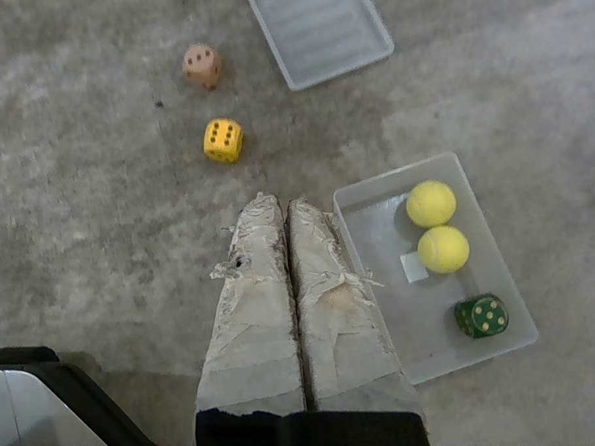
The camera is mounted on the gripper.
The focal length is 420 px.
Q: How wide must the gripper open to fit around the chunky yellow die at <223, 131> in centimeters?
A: 5.6
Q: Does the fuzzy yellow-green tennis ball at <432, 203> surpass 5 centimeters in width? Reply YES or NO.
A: YES
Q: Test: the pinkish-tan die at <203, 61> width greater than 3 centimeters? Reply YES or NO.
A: YES
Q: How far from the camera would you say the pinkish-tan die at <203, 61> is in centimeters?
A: 65.1
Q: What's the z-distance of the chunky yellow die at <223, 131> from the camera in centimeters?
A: 62.5
